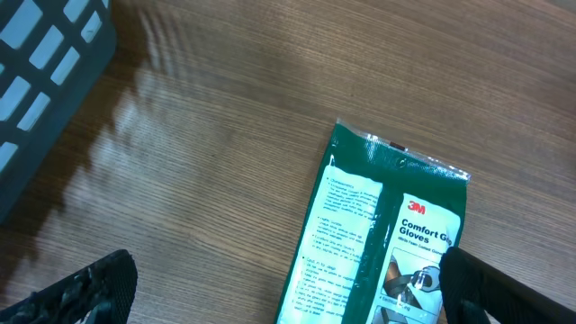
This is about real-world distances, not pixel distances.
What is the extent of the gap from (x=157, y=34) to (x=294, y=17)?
0.13 m

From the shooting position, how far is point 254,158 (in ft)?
0.84

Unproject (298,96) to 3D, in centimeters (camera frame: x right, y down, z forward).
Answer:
(0.8, -6.2, 27.4)

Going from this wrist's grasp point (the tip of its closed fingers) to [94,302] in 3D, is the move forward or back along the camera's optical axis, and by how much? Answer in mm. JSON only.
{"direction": "back", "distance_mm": 23}

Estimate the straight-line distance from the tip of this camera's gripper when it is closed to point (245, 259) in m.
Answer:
0.15

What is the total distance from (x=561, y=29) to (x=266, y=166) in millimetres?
379

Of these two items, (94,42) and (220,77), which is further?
(220,77)

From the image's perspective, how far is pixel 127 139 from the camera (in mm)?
244

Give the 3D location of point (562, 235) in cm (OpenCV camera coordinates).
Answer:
(26.2, 7.0, 27.8)

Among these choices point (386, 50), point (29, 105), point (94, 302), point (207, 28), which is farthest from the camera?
point (386, 50)

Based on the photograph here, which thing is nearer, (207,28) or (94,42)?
(94,42)

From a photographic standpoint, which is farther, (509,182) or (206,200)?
(509,182)

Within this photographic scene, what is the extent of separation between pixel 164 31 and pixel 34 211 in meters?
0.19

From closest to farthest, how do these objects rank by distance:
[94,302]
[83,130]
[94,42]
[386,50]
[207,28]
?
1. [94,302]
2. [94,42]
3. [83,130]
4. [207,28]
5. [386,50]

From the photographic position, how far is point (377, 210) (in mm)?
243

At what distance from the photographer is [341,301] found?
0.738 ft

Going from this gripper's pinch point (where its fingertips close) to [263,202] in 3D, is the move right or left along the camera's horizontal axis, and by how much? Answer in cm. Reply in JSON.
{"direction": "left", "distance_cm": 2.1}

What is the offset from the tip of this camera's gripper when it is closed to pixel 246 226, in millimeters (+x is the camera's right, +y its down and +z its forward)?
(-35, 19, 146)

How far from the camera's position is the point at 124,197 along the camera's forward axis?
234 millimetres

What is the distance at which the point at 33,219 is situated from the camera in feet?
0.73

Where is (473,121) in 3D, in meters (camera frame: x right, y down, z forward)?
(0.186, -0.041, 0.293)

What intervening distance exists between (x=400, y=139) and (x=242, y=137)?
0.15 m

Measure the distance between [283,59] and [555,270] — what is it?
1.058ft

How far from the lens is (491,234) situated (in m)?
0.27

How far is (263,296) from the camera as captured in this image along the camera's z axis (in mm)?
231

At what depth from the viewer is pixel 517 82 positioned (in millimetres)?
311

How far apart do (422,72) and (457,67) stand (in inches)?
1.66
